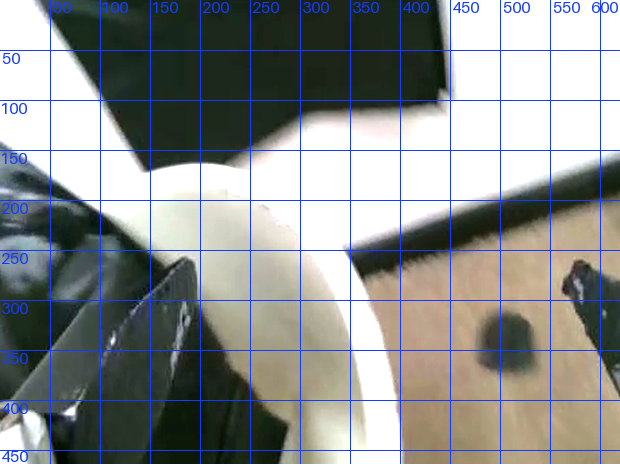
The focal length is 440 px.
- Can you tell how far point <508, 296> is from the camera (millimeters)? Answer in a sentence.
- The depth is 525 mm.
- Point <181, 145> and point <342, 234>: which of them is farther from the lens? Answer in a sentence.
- My answer is point <342, 234>.
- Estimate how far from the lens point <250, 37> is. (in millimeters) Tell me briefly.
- Close to 399 mm.
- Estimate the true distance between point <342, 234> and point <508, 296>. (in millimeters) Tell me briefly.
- 214 mm
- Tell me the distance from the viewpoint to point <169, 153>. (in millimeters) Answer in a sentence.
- I'd say 441 mm.
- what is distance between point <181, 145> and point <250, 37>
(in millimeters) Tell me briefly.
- roughly 107 mm
